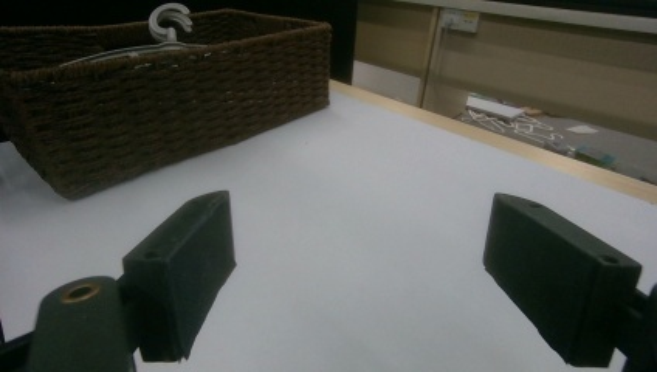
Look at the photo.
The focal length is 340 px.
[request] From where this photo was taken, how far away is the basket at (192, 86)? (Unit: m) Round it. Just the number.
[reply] 0.37
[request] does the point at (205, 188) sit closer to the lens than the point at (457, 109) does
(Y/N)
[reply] Y
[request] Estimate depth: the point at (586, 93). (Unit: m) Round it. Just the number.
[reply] 1.32
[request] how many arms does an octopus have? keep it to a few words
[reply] eight arms
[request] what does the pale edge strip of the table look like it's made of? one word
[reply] wood
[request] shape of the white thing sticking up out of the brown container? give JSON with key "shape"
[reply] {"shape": "curved hook"}
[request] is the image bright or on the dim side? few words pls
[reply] on the dim side
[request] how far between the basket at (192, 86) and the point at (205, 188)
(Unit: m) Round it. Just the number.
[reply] 0.11
